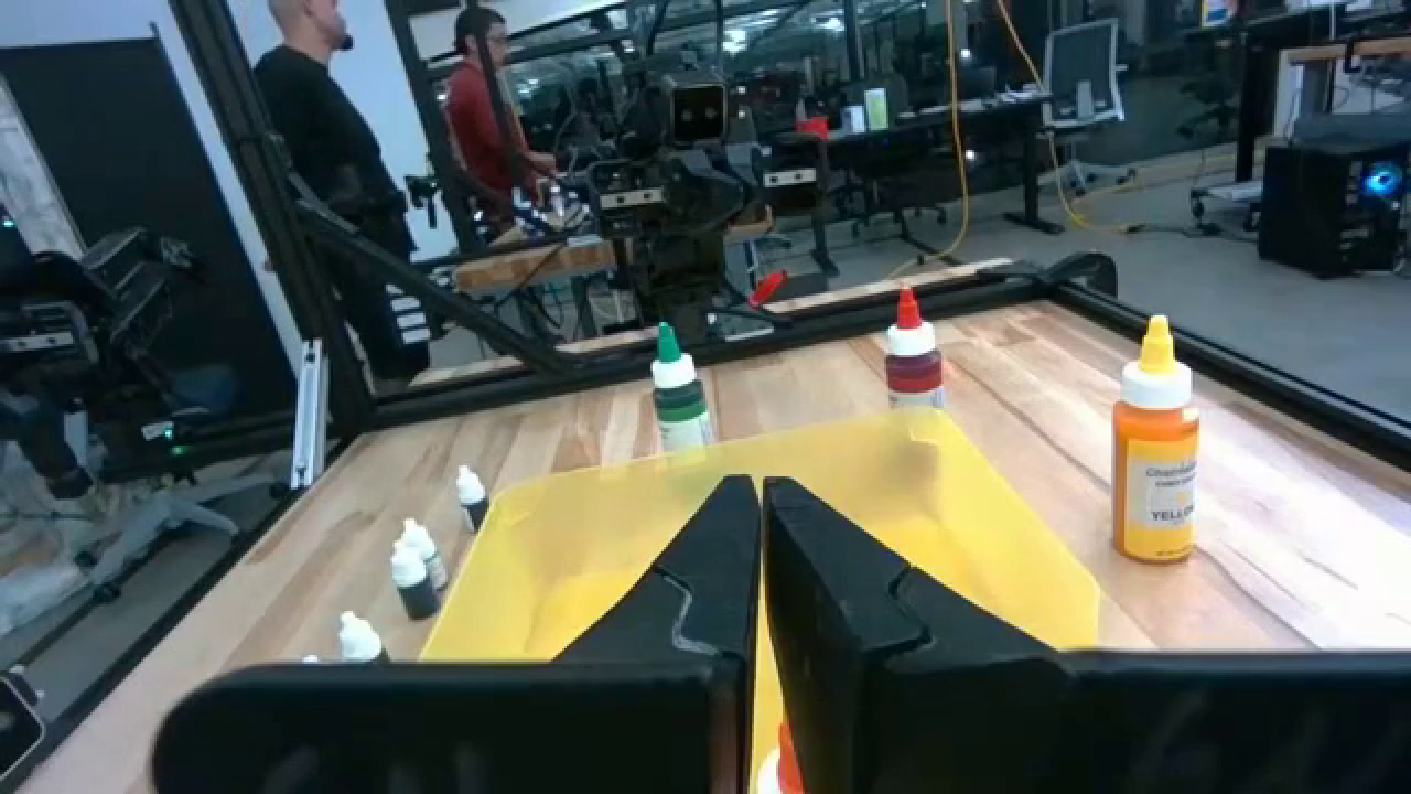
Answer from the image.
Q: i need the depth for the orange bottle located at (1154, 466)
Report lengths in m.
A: 0.328 m
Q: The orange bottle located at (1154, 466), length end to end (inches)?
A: 4.7 in
